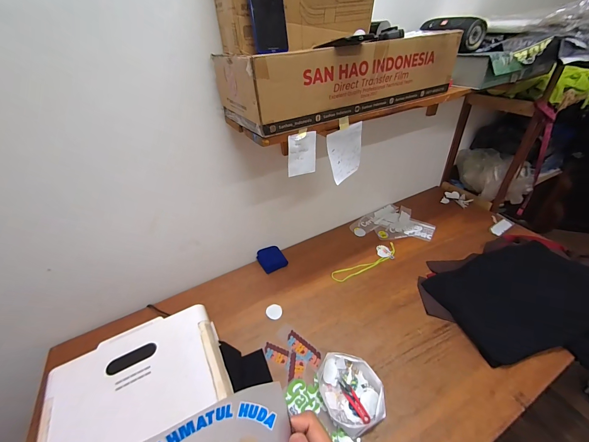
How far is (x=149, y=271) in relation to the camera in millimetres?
980

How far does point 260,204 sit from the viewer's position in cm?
114.4

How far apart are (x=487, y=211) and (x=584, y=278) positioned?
0.528m

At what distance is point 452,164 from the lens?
157.2cm

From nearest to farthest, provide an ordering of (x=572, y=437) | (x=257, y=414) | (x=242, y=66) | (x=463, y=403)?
(x=257, y=414) < (x=242, y=66) < (x=463, y=403) < (x=572, y=437)

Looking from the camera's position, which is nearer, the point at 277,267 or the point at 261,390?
the point at 261,390

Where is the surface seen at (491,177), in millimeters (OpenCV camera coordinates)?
(988, -216, 1311)

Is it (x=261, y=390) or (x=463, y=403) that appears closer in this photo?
(x=261, y=390)

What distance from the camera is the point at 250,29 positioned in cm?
56.9

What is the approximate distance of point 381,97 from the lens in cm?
69.4

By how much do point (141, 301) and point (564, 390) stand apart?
2072mm

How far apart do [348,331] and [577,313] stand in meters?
0.808

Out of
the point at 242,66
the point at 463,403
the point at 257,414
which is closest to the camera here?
the point at 257,414

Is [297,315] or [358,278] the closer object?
[297,315]

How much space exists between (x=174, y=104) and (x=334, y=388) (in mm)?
993

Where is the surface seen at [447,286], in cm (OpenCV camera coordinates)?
(57.1, 24.6, 97.6)

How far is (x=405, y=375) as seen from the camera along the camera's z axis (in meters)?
0.790

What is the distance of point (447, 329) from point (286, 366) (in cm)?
56.1

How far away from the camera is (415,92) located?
2.475ft

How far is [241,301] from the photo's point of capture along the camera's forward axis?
1.023 m

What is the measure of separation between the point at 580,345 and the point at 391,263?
2.165 ft

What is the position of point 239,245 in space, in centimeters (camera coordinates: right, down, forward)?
(-24.3, 11.1, 115.4)

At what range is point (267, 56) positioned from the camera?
0.508m
